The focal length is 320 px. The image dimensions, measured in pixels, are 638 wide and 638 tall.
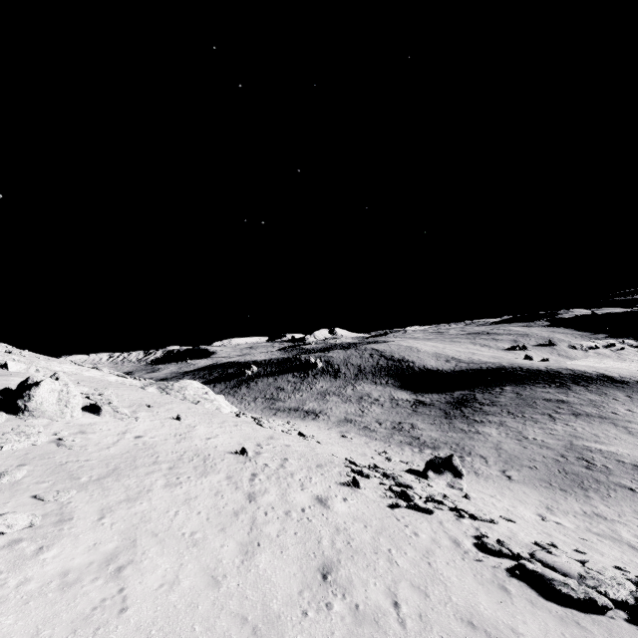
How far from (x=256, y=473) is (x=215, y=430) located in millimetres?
8401

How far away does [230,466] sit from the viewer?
55.0 ft

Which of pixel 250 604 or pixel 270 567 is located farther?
pixel 270 567

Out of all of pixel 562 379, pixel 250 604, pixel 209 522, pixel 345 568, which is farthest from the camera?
pixel 562 379

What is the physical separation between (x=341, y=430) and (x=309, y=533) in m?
39.5

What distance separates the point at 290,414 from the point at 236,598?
5952 cm

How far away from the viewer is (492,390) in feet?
213

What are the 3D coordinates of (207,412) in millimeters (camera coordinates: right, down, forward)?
(-10361, 8688, 29734)

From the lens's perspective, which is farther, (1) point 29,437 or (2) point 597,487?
(2) point 597,487

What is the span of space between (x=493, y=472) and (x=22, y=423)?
3497 cm

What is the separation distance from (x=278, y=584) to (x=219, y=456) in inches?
396

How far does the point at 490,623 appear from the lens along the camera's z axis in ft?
28.4

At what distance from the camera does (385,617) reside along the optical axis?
8.38 metres

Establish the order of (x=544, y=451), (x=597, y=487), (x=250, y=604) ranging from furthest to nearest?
(x=544, y=451) → (x=597, y=487) → (x=250, y=604)

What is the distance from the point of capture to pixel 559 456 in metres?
31.4

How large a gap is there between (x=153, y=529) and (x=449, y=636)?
29.7 ft

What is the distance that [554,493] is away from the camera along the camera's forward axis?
24.7 m

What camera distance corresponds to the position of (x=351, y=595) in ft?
29.4

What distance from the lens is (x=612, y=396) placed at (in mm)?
52938

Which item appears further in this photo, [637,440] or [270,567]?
[637,440]

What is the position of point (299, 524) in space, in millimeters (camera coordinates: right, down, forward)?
(-744, 7875, 12203)

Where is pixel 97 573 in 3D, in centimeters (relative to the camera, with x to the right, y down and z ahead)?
(-568, 652, 816)

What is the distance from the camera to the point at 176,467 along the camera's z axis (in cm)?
1554
